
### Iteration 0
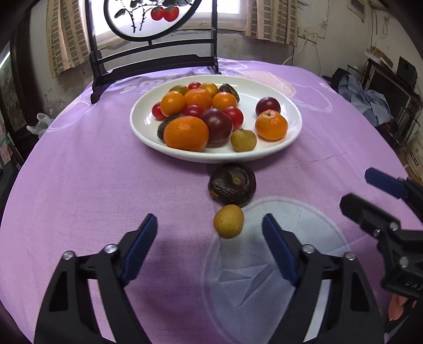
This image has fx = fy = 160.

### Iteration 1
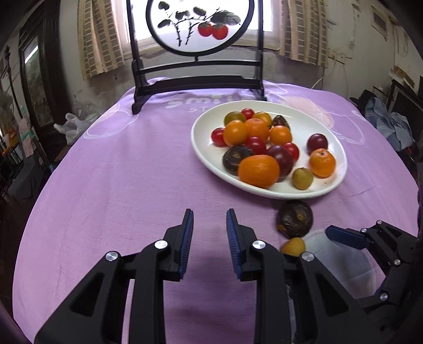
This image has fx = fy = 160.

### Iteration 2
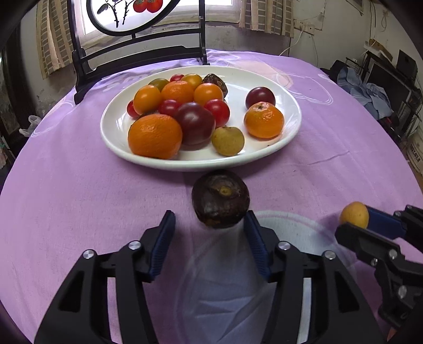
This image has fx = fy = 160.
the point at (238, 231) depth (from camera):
4.6 inches
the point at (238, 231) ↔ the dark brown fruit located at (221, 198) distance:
1.3 inches
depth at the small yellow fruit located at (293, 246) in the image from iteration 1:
5.0 inches
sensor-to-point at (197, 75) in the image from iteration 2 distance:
8.3 inches
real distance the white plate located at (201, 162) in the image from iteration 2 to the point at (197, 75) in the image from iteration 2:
6.8 inches
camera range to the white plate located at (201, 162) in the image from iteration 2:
4.4 inches
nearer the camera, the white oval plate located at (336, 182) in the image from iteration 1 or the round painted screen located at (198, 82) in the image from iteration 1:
The white oval plate
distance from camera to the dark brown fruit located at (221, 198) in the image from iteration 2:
4.1 inches
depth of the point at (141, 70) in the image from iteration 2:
13.4 inches
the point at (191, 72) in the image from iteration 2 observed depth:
10.1 inches
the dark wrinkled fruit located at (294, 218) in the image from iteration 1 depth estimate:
5.7 inches
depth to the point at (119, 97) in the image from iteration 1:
38.3 inches
